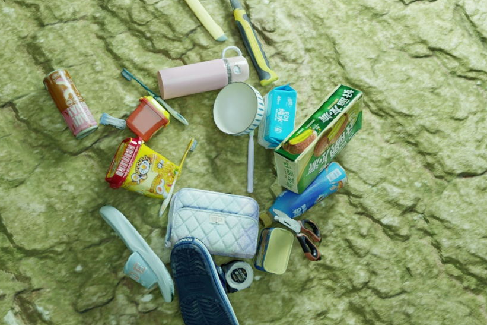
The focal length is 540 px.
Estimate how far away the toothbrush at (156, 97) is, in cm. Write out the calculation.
Edge pixels: (122, 71), (188, 124)
Real span across the view ≈ 18.9 cm
Apparent span = √((188 - 122)² + (124 - 71)²) = 85 px
Depth = focal length · real span / apparent span = 540 · 18.9 / 85 = 120.1 cm
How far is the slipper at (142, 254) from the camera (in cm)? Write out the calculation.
Edge pixels: (99, 211), (172, 300)
Real span across the view ≈ 24.0 cm
Apparent span = √((172 - 99)² + (300 - 211)²) = 115 px
Depth = focal length · real span / apparent span = 540 · 24.0 / 115 = 112.7 cm
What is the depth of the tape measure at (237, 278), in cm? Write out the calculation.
Edge pixels: (221, 279), (252, 268)
Real span across the view ≈ 7.3 cm
Apparent span = √((252 - 221)² + (279 - 268)²) = 33 px
Depth = focal length · real span / apparent span = 540 · 7.3 / 33 = 119.5 cm
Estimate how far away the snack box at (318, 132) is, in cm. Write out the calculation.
Edge pixels: (362, 92), (278, 181)
Real span across the view ≈ 26.5 cm
Apparent span = √((362 - 278)² + (181 - 92)²) = 122 px
Depth = focal length · real span / apparent span = 540 · 26.5 / 122 = 117.3 cm
